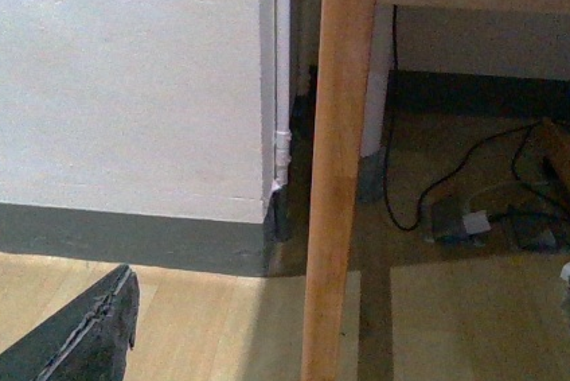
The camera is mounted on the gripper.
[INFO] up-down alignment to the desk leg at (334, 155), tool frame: Down: 0.139 m.
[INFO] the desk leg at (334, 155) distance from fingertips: 0.350 m.
